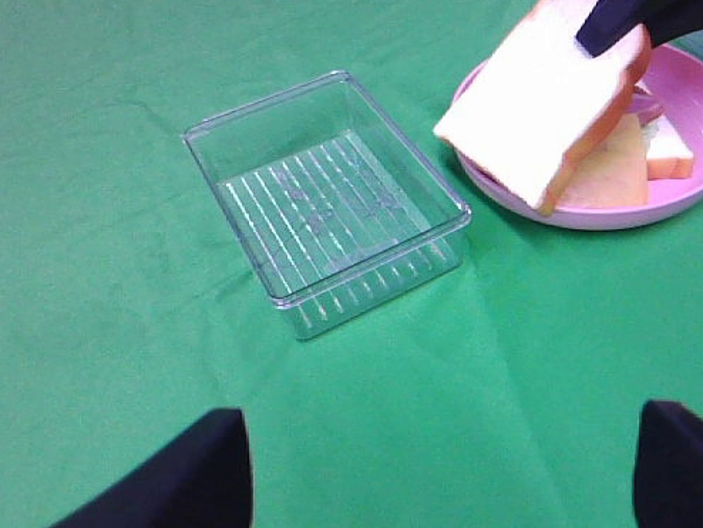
Question: In the left-right direction, how far is the green cloth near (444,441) from the fingers? Use centimeters. Count left as positive.
Answer: -0.6

Question: How far ahead of the fingertips, in the direction they point, is the green cloth? Use centimeters.
Answer: 22.7

